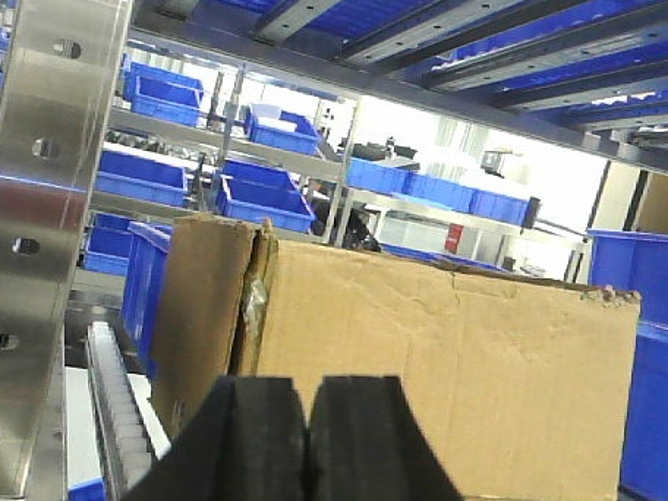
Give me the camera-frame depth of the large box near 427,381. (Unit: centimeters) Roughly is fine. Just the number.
51
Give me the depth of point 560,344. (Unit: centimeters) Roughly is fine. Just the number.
55
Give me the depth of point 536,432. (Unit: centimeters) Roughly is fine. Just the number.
54
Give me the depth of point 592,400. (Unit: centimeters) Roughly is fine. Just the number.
56
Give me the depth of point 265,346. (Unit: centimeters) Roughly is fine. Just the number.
45
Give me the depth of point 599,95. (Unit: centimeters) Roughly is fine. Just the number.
98
